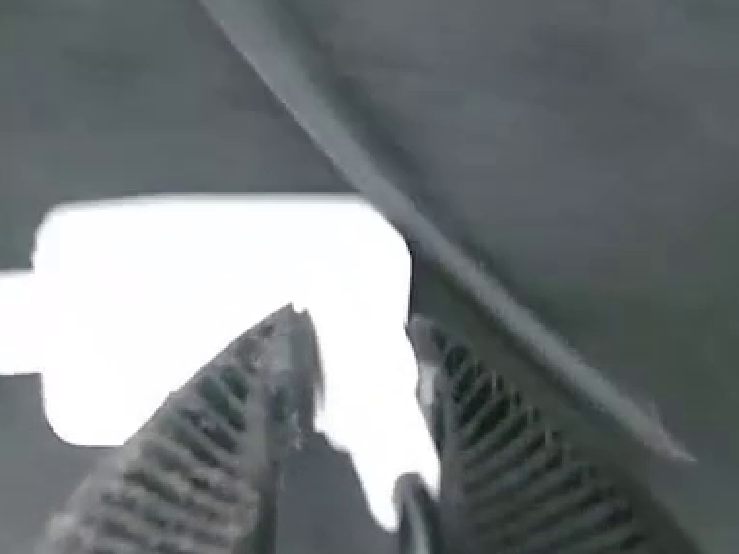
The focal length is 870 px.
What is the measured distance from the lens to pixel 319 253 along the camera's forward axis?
0.14 meters

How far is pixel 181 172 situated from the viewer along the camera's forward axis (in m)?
0.14

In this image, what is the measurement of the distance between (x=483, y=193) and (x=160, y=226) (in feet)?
0.17

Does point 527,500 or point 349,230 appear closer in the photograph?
point 527,500

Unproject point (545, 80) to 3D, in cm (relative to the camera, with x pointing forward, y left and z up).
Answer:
(13.2, -2.7, 3.0)

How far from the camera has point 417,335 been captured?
0.426 feet

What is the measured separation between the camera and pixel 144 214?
0.464 feet

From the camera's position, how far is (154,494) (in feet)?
0.32

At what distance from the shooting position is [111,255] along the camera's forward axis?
0.465 ft

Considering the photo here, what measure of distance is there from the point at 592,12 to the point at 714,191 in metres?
0.04

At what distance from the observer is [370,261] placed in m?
0.14

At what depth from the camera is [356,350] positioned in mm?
132

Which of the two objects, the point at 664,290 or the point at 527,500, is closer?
the point at 527,500

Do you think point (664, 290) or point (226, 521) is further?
point (664, 290)

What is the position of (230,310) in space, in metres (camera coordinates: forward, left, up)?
(0.140, 0.022, -0.005)

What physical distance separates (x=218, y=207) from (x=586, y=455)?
70 mm

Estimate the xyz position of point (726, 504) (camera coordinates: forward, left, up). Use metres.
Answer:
(0.155, -0.064, -0.041)

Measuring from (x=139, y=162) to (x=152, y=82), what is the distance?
13mm

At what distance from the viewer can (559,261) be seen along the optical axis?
14.0cm

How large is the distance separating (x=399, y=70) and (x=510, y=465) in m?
0.06
